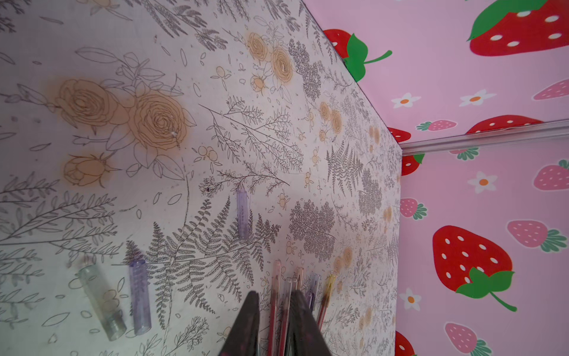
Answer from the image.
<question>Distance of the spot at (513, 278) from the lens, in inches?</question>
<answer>approximately 19.8 in</answer>
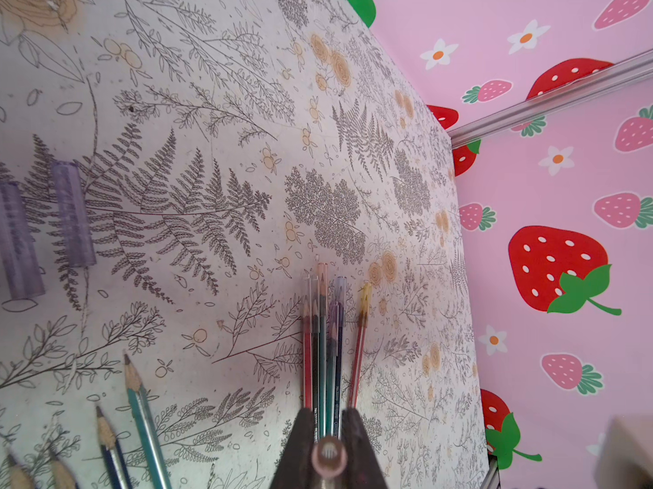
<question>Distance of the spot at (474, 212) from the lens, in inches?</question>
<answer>approximately 28.5 in</answer>
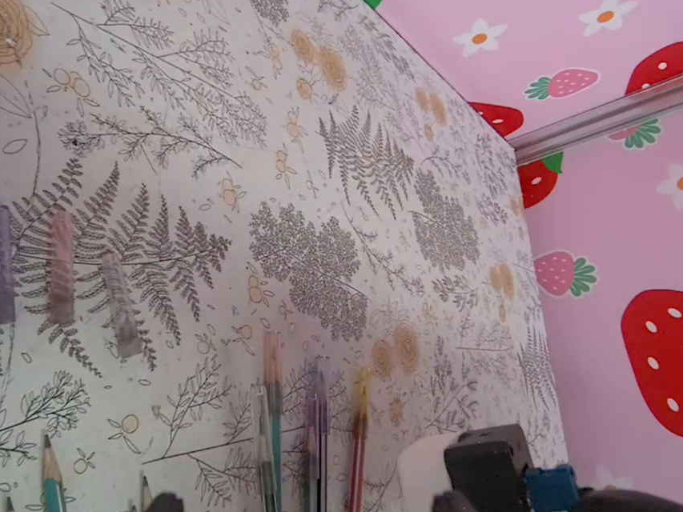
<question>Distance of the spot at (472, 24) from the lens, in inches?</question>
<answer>approximately 25.1 in</answer>
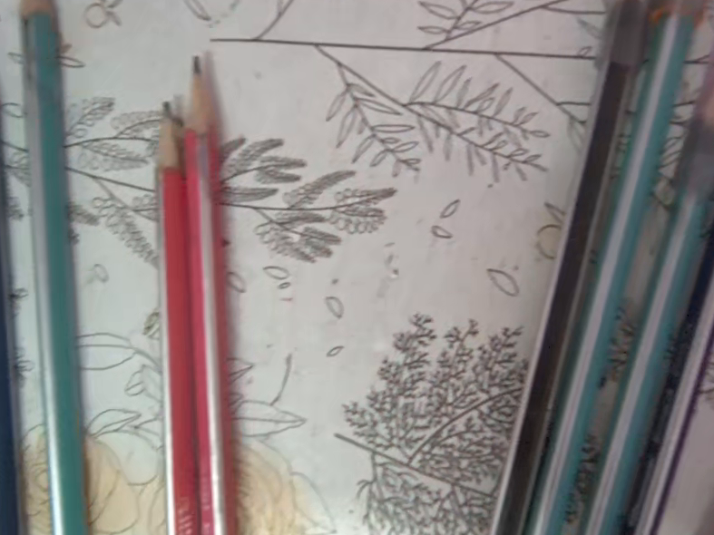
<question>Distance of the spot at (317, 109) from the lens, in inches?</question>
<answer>approximately 5.8 in</answer>
